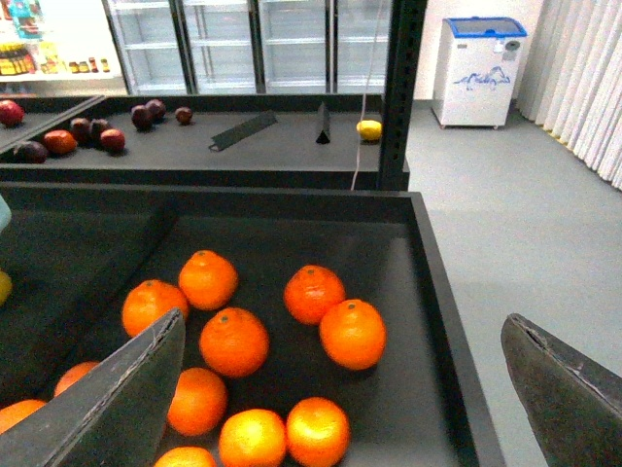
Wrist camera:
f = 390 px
[INFO] greater camera distance (the point at (221, 287), the point at (477, 434)): the point at (221, 287)
[INFO] range the point at (405, 365) to the point at (597, 446): 51.8 centimetres
[INFO] farthest of the point at (427, 410) and the point at (597, 446): the point at (427, 410)
